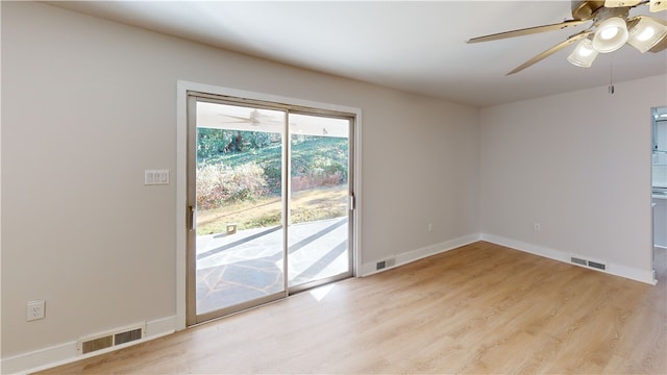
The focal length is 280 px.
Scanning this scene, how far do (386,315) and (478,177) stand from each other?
3.62m

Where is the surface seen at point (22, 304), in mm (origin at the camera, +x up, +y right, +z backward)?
(-778, -2065, -1848)

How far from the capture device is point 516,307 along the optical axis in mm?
2740

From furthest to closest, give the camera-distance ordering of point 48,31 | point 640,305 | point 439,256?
1. point 439,256
2. point 640,305
3. point 48,31

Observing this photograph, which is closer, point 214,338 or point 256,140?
point 214,338

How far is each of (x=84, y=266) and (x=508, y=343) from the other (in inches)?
128

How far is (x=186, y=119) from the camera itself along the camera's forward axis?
92.9 inches

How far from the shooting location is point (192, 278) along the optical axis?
2.46 meters

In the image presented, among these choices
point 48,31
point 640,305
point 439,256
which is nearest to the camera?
point 48,31

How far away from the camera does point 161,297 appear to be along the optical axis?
2.31 meters

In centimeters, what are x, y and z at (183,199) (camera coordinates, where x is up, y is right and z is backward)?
(-10, -127, -237)

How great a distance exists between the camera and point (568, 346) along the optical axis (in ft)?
7.05

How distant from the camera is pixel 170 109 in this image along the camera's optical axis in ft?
7.55

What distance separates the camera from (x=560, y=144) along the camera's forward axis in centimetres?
410

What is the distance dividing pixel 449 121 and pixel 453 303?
2.96 m

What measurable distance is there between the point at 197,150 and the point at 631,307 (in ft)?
14.4

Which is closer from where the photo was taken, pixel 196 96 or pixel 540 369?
pixel 540 369

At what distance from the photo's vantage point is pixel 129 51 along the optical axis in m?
2.13

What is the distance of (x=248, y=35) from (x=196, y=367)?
2521mm

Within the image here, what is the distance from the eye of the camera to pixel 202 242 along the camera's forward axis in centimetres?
254

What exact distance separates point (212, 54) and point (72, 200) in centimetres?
157

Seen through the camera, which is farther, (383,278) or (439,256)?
(439,256)

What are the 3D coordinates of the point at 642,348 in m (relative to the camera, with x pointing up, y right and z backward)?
(-1.22, 2.35, -2.12)
